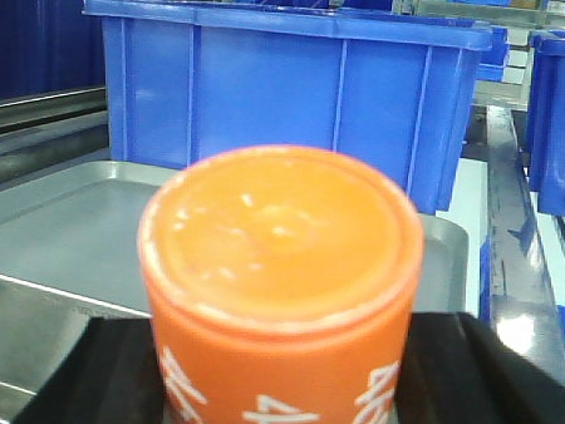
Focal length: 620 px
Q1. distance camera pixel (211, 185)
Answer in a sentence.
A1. Pixel (211, 185) sits about 101 millimetres away.

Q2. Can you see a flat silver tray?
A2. Yes.

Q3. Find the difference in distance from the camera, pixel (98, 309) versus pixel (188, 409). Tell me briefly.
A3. 232 millimetres.

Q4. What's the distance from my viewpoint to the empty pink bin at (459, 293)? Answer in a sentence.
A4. I can't spot any empty pink bin.

